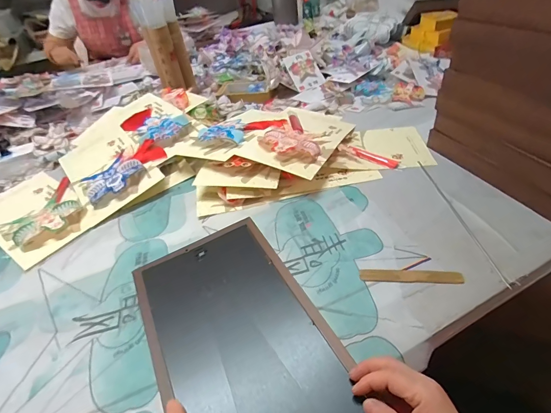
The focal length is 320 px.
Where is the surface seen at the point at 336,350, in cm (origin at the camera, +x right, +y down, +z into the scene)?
(7.0, 16.5, 36.1)

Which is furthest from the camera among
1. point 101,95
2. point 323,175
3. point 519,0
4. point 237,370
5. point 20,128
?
point 101,95

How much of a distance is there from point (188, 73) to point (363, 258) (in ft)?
3.03

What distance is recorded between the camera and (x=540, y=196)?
0.51 meters

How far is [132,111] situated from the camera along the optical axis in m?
0.93

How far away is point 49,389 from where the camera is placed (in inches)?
16.90

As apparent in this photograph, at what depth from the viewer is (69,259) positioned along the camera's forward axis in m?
0.60

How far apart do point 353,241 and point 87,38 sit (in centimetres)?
183.7

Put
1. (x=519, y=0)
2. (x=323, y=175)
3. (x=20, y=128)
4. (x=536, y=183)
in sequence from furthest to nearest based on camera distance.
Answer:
(x=20, y=128), (x=323, y=175), (x=536, y=183), (x=519, y=0)

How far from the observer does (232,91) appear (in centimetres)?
110.1

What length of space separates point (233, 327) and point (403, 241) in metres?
0.31

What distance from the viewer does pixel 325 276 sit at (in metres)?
0.49

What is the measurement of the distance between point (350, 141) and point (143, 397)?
2.128ft

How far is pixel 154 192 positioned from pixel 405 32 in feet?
3.66

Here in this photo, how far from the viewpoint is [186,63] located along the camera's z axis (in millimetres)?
1094

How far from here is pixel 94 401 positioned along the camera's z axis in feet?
1.34

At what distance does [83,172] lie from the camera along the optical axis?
31.86 inches

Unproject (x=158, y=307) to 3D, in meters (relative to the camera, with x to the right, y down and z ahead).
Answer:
(-0.157, 0.136, 0.437)

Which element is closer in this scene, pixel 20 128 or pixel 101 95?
pixel 20 128

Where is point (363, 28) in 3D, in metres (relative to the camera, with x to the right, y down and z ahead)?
(0.348, -0.698, 1.235)

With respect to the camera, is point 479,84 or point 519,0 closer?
point 519,0

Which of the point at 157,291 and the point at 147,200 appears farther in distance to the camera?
the point at 147,200

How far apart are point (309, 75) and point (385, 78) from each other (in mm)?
252
